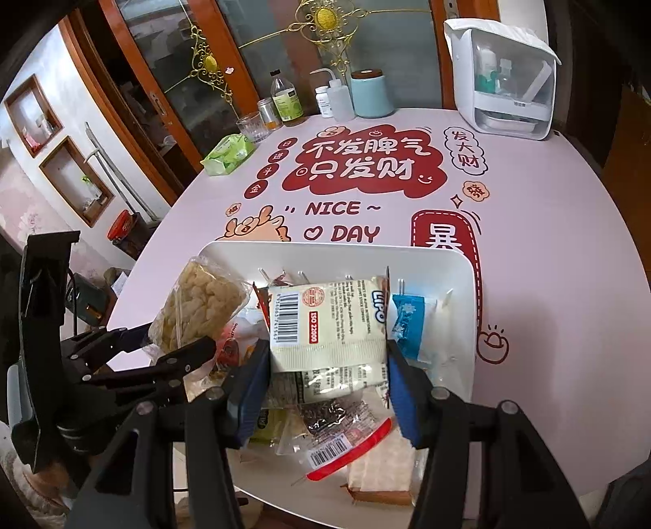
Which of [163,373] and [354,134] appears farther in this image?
[354,134]

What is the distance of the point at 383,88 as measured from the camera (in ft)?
1.61

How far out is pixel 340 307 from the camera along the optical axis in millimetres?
115

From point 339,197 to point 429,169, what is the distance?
178 mm

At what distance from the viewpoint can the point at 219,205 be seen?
50.1cm

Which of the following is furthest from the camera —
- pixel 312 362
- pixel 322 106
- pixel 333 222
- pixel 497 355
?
pixel 322 106

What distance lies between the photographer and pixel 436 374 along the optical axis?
222mm

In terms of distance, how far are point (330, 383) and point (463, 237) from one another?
0.958 feet

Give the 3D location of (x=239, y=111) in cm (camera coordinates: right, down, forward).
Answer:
(-33.0, -64.0, 74.3)

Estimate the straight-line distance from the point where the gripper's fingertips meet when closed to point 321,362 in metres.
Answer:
0.03

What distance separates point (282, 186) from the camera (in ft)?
1.54

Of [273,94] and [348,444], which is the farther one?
[273,94]

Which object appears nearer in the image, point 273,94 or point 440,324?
point 440,324

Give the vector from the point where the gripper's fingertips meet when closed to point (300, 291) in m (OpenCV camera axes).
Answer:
(-0.014, -0.031, -0.008)

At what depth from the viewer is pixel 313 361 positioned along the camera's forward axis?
105 mm

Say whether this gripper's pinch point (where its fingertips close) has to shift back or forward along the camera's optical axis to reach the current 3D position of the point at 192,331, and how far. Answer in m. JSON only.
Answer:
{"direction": "forward", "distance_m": 0.029}

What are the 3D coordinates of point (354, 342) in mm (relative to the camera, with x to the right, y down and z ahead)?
(12, 27, 107)

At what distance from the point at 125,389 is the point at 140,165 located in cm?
143.3

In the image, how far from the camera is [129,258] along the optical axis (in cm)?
127.8

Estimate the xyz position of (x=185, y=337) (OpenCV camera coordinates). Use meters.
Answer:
(-0.102, 0.042, 0.155)

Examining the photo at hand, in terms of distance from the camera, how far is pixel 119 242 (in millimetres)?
1056

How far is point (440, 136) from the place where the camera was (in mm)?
450

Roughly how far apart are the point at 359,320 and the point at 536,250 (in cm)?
32.5

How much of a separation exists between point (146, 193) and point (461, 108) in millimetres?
1649

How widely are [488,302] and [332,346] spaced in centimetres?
23.5

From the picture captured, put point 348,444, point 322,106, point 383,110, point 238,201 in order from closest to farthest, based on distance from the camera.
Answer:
point 348,444, point 238,201, point 383,110, point 322,106

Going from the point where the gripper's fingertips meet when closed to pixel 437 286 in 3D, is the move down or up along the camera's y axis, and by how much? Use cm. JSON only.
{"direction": "up", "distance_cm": 3.0}
